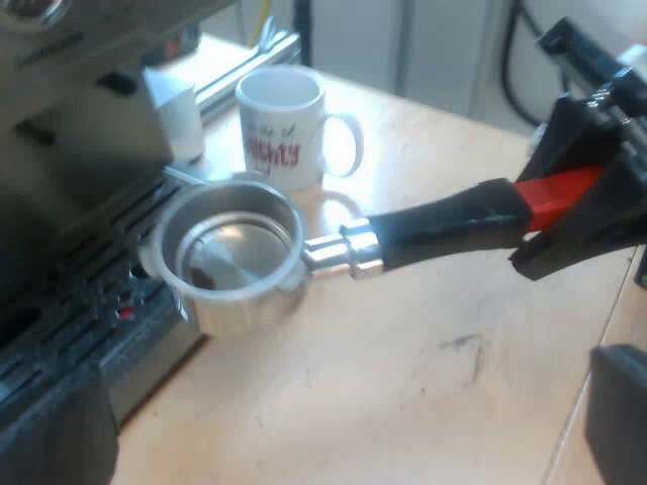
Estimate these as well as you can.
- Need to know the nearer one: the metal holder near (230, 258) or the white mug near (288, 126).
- the metal holder
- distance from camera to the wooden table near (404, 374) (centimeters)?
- about 45.3 centimeters
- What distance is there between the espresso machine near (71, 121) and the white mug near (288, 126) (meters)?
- about 0.186 meters
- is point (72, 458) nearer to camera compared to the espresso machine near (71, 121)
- yes
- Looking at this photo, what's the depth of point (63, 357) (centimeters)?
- about 38.7 centimeters
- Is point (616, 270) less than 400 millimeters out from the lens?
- no
